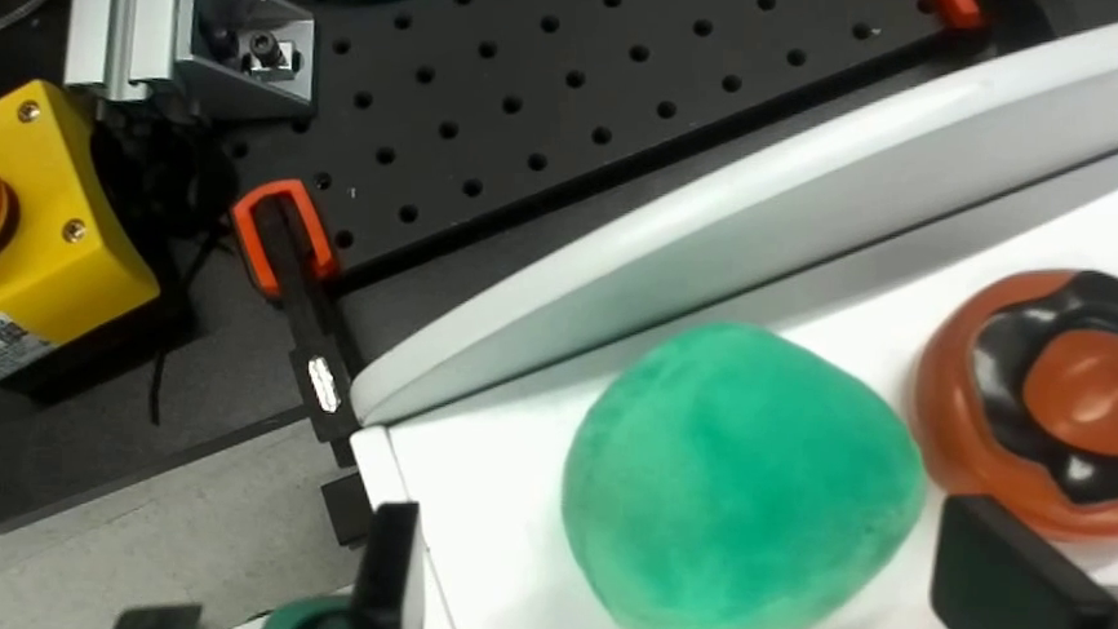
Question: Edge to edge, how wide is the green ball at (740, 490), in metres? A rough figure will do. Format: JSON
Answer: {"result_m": 0.06}

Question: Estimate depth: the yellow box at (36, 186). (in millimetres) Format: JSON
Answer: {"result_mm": 310}

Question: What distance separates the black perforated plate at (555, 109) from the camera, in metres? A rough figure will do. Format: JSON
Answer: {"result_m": 0.35}

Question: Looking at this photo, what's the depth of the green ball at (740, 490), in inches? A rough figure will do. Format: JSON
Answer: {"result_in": 6}

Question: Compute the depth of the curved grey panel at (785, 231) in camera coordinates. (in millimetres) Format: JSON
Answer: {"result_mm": 203}

